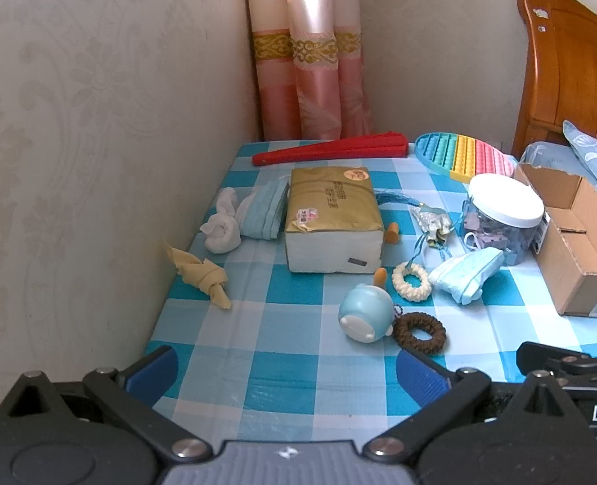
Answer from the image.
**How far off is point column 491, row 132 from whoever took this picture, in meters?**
I'd estimate 1.193 meters.

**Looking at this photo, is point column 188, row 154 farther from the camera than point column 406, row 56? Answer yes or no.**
no

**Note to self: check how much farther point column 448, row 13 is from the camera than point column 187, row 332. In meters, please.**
0.634 meters.

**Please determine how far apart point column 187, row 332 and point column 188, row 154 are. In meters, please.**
Approximately 0.223 meters.

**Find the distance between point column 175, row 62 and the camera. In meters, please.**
Point column 175, row 62 sits about 0.335 meters away.

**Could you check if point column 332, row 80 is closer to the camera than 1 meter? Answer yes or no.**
yes

